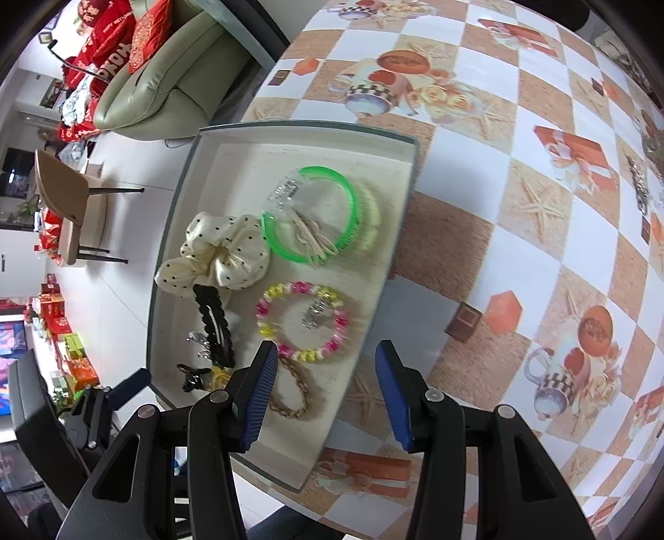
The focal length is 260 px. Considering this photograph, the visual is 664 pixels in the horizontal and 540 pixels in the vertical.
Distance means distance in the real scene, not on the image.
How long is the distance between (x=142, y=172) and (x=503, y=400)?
6.088ft

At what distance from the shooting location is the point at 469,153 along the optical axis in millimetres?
158

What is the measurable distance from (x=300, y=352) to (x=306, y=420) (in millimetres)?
65

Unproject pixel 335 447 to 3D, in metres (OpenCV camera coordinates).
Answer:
(0.009, 0.147, 0.196)

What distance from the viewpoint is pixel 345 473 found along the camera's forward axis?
191 millimetres

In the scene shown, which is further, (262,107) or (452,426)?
(262,107)

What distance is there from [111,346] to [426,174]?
2110mm

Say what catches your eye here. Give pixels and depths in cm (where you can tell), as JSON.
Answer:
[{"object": "checked tablecloth", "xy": [519, 208], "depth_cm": 14.6}, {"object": "polka-dot scrunchie", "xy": [216, 254], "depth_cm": 20.6}, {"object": "shallow cream tray", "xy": [183, 200], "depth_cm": 22.2}, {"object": "chair", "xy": [71, 208]}, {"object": "braided tan bracelet", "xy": [291, 395]}, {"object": "long black hair clip", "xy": [214, 324], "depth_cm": 21.0}]

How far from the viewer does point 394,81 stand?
6.91 inches

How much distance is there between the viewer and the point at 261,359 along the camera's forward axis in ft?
0.327

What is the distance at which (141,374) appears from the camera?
0.591 ft

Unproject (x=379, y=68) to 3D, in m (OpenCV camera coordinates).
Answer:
(0.052, -0.210, 0.180)

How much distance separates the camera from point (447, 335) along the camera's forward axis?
0.168m

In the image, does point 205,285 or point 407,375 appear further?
point 205,285

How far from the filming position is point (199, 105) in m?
0.669

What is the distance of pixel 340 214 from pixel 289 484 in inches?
9.28

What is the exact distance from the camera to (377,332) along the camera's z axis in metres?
0.185
